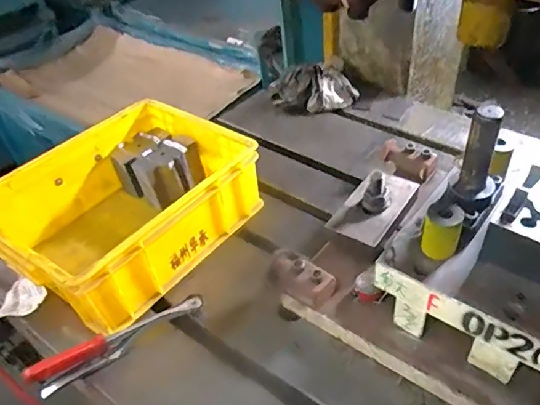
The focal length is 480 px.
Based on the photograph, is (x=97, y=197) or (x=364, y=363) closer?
(x=364, y=363)

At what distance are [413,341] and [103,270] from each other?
0.40 metres

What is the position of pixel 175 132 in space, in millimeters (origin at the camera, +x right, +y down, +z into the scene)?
(-161, -122, 881)

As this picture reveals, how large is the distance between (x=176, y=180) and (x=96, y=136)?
6.24 inches

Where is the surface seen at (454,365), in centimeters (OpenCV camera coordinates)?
(22.0, 19.5, 54.1)

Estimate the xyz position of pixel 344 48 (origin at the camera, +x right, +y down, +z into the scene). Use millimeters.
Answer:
(185, -370, 1174)

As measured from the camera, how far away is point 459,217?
0.51m

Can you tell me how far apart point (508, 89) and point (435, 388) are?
56.58 inches

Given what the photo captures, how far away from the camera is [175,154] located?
2.722 feet

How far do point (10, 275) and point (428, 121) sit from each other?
835mm

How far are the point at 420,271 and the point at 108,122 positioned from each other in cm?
60.9

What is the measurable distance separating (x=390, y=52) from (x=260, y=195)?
49.2 centimetres

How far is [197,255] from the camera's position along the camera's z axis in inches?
29.78

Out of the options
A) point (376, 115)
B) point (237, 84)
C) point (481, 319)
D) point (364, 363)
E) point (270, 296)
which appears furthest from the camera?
point (237, 84)

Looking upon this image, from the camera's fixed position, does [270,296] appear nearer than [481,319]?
No

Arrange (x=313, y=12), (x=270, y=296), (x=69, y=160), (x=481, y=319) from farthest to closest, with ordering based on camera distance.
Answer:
1. (x=313, y=12)
2. (x=69, y=160)
3. (x=270, y=296)
4. (x=481, y=319)

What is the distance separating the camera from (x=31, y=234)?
34.19 inches

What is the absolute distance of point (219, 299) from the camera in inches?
27.06

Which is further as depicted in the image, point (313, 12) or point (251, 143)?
point (313, 12)

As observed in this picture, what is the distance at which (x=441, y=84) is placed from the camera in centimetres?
123.0

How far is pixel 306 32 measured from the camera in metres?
1.85

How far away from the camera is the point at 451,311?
504 millimetres

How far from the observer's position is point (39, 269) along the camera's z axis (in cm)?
64.4
